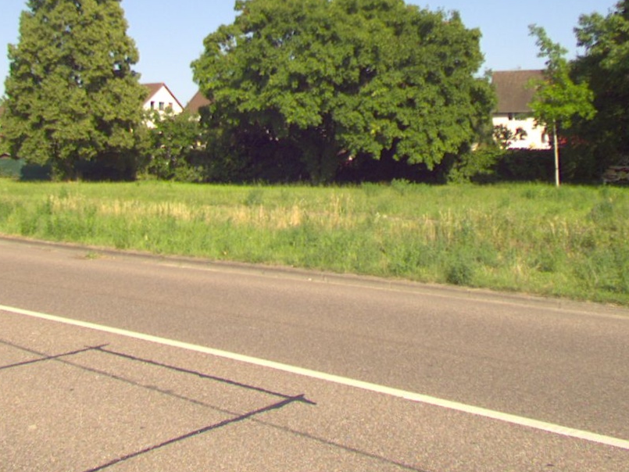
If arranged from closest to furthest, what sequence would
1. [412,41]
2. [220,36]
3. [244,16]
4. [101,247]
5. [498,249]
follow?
[498,249], [101,247], [412,41], [220,36], [244,16]

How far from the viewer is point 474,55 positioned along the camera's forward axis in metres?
38.1

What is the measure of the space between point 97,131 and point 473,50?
23.4m

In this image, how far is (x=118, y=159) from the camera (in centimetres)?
5179

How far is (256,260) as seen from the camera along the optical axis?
438 inches

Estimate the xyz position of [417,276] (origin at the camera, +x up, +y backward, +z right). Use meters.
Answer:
(-0.46, -9.70, 1.23)

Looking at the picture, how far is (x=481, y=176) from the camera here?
45248mm

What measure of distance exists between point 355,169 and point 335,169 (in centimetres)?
123

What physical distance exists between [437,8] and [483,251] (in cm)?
3036

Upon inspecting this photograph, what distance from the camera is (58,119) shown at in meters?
45.2

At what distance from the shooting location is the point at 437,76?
36.7 meters

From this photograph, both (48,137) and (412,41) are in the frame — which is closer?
(412,41)

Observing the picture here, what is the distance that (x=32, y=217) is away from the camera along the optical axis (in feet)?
57.4

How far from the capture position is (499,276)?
31.7 feet

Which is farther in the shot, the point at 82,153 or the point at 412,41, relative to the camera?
the point at 82,153

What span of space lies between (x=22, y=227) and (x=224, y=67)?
25.3 meters

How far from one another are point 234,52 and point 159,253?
2819 centimetres

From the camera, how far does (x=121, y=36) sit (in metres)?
47.3

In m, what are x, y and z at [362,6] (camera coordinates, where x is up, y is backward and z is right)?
(10.96, -37.82, 2.40)

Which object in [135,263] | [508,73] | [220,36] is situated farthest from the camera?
[508,73]

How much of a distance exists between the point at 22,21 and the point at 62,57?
506 cm

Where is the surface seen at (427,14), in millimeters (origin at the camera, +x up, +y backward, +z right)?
(10605, -38142, 5568)

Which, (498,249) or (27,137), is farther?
(27,137)
